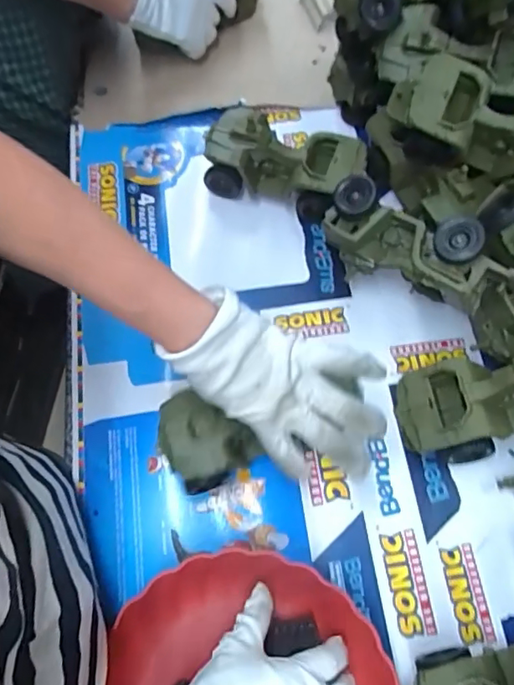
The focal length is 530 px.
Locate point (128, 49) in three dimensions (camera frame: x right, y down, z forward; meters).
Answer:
(-0.174, -0.396, 0.717)

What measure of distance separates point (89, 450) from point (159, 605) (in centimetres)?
16.3

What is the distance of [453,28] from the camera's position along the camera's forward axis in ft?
1.786

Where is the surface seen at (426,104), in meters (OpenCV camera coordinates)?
(0.160, -0.224, 0.499)

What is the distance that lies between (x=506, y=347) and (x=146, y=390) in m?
0.354

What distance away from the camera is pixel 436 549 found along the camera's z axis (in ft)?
1.576

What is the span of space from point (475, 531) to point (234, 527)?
222mm

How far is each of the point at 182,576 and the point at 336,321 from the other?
0.959 feet

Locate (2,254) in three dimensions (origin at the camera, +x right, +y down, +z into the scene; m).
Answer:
(-0.168, -0.058, 0.351)

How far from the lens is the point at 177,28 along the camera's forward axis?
655 mm

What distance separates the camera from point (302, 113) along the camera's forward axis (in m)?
0.676

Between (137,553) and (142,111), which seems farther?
(142,111)

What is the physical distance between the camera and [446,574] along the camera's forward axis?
0.475 metres

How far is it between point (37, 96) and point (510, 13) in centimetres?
52.8

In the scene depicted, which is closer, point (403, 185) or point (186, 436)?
point (186, 436)

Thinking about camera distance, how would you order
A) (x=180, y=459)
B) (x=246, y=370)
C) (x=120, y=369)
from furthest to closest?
(x=120, y=369) → (x=180, y=459) → (x=246, y=370)

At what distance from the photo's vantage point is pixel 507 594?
468 millimetres

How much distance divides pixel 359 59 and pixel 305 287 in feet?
0.887

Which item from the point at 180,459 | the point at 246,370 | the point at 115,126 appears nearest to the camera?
the point at 246,370

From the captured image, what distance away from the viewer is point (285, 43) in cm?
74.8

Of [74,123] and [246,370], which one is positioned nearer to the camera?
[246,370]

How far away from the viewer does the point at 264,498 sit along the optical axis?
0.506 meters

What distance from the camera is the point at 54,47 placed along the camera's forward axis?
2.051 ft
